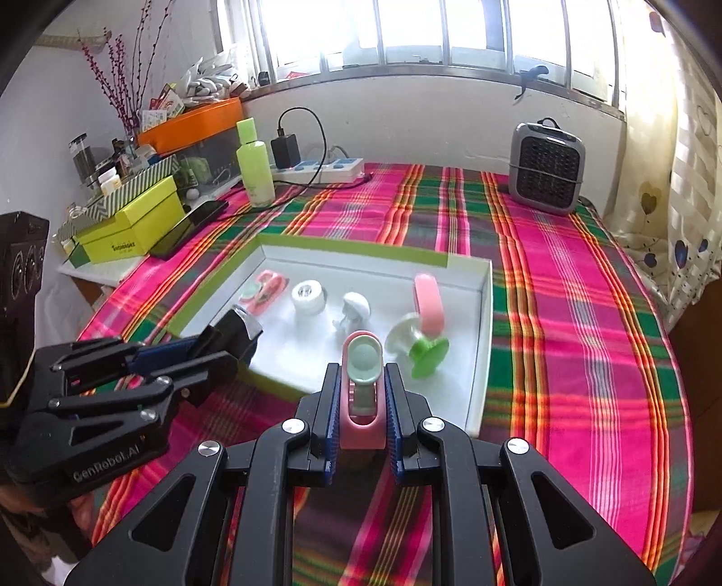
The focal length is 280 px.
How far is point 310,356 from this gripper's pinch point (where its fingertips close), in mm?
88

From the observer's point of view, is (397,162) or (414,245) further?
(397,162)

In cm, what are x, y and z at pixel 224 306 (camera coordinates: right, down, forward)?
(-13.6, 0.4, 25.7)

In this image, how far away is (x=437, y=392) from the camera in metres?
0.17

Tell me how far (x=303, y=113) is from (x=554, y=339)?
2.221 ft

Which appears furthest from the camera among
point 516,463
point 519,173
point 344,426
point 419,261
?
point 519,173

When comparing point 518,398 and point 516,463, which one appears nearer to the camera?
point 516,463

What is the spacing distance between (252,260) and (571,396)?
1.069ft

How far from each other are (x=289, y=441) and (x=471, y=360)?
0.15m

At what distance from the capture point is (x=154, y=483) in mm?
131

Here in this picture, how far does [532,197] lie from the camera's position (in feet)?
1.10

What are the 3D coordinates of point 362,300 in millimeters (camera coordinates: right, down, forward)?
(3, -2, 213)

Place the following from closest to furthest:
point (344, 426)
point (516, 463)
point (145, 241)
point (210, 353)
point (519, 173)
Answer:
point (516, 463) → point (344, 426) → point (210, 353) → point (519, 173) → point (145, 241)

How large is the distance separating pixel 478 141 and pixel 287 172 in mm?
409

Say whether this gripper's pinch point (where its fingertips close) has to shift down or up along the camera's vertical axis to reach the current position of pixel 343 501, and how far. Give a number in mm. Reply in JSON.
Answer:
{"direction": "down", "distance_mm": 79}

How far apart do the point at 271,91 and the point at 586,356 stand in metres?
0.79

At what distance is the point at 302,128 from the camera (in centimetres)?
57.9

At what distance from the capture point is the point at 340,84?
19.03 inches

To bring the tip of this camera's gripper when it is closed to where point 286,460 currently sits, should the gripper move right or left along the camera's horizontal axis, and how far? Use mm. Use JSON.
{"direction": "left", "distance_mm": 21}

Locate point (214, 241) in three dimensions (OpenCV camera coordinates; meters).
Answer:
(-0.213, -0.090, 0.364)

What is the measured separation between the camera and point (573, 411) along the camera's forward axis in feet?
0.47

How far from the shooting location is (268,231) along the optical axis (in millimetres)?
357

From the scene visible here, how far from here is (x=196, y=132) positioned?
446mm

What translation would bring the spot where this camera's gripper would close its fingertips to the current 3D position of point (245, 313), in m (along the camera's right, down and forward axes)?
(-0.071, -0.030, 0.032)

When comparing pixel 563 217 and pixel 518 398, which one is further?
pixel 563 217

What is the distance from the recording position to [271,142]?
1.514 ft

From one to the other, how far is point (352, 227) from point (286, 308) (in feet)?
0.47
